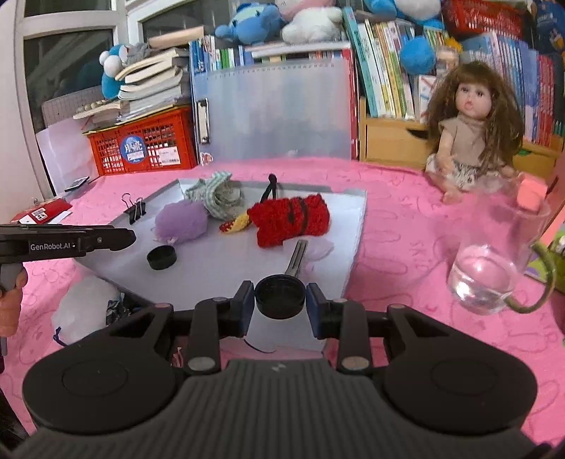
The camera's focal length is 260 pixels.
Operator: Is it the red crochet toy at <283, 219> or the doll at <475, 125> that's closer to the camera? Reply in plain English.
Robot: Weighing the red crochet toy at <283, 219> against the doll at <475, 125> for camera distance, the nearer is the red crochet toy.
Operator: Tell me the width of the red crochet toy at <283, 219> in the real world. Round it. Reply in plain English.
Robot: The physical width of the red crochet toy at <283, 219> comes out to 4 centimeters.
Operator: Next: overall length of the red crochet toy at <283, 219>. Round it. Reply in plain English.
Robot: The length of the red crochet toy at <283, 219> is about 8 centimeters.
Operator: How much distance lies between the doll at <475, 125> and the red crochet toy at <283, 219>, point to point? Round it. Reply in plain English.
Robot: Taking depth into account, the doll at <475, 125> and the red crochet toy at <283, 219> are 36 centimeters apart.
